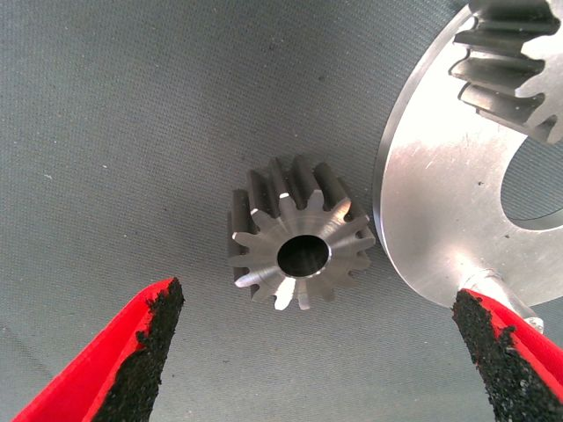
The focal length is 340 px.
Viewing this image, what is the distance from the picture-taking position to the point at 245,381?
0.529 feet

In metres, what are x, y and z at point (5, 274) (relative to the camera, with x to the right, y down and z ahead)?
(-0.096, 0.021, 0.116)

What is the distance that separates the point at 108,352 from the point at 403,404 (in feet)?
0.596

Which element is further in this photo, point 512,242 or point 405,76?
point 512,242

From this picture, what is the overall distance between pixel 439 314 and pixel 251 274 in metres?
0.105

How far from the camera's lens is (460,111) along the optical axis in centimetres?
10.0

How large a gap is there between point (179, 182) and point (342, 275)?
5.9 centimetres

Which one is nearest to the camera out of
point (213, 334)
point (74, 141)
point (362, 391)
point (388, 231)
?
point (74, 141)

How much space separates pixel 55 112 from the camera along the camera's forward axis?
0.304 ft

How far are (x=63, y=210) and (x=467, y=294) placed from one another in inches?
4.84

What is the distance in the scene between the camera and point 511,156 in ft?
0.360

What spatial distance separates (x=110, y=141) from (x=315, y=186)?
0.200 feet

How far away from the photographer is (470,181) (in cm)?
11.2

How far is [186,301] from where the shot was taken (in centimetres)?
13.3

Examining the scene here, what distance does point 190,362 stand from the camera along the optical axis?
0.491ft

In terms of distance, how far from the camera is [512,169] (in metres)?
0.119

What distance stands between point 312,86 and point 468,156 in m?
0.054

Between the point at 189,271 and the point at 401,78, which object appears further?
the point at 189,271

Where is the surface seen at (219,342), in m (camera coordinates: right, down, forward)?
(-0.029, 0.055, 0.146)

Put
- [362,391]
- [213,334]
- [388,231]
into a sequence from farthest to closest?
1. [362,391]
2. [213,334]
3. [388,231]

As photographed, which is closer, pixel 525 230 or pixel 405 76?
pixel 405 76

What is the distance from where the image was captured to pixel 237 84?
0.315 feet

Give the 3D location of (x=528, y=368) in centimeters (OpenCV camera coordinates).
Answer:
(4.9, 3.1, 6.8)
